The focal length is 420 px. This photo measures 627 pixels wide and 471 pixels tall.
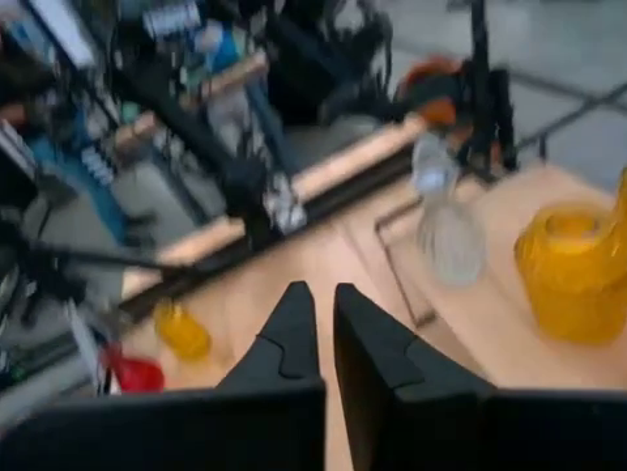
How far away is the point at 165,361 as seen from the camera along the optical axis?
2.288ft

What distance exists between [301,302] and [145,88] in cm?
64.3

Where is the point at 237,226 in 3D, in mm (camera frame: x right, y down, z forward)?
(-164, -18, 896)

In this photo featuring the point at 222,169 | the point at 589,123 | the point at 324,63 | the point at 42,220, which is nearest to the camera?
the point at 324,63

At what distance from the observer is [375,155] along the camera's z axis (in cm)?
88.2

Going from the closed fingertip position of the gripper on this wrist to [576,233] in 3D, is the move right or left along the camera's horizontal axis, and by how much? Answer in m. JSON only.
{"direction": "right", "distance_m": 0.165}

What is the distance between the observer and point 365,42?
524 millimetres

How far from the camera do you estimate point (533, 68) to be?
239.6cm

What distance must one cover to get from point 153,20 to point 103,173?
1651mm

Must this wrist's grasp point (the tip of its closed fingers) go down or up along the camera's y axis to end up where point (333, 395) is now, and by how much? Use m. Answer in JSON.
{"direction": "down", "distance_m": 0.183}

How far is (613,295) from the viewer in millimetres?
288

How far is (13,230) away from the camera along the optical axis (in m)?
0.631

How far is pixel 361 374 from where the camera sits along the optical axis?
0.239 feet

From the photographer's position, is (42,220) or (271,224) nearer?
(271,224)

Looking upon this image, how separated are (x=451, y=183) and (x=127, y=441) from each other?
344 mm

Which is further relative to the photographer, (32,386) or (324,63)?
(32,386)

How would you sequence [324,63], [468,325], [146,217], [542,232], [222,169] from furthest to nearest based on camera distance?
[146,217]
[222,169]
[324,63]
[468,325]
[542,232]

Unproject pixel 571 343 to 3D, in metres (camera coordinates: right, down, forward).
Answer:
(0.191, 0.080, 0.323)

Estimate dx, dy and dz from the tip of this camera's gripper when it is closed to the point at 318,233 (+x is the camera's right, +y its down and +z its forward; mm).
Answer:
(4, -22, 679)

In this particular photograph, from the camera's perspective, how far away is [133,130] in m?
1.982

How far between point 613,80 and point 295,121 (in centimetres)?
179.6

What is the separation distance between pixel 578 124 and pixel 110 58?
6.537 ft

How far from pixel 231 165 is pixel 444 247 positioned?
437 mm

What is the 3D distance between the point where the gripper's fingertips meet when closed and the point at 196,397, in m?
0.074

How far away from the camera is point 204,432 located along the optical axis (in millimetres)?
35

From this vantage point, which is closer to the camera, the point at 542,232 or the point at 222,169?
the point at 542,232

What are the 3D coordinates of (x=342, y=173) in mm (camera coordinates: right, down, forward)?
(60, -129, 887)
